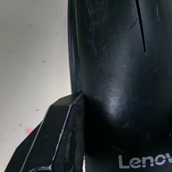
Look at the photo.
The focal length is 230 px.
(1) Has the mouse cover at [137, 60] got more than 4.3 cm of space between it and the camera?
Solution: Yes.
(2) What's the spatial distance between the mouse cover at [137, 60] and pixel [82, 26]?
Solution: 3.2 cm.
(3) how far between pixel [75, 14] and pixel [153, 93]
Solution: 5.8 cm.
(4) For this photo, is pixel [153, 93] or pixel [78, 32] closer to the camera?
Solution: Pixel [153, 93].
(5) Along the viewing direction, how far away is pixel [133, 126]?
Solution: 8.3 cm.
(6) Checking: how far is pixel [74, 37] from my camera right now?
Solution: 11.4 cm.
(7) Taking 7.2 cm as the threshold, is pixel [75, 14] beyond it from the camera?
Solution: Yes.
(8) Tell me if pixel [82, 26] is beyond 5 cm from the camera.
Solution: Yes.
